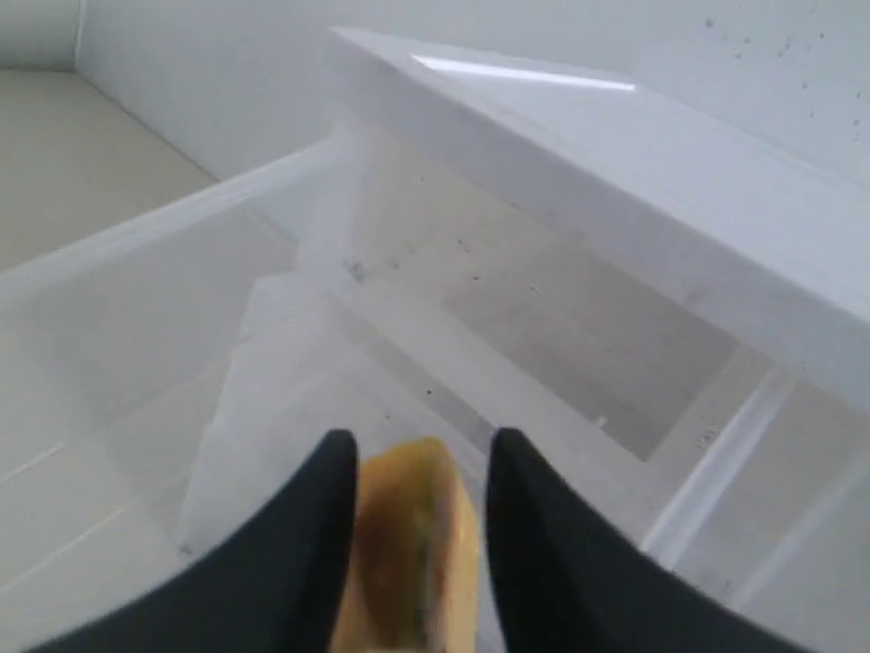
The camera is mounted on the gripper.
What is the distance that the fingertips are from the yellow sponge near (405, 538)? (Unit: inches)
0.5 in
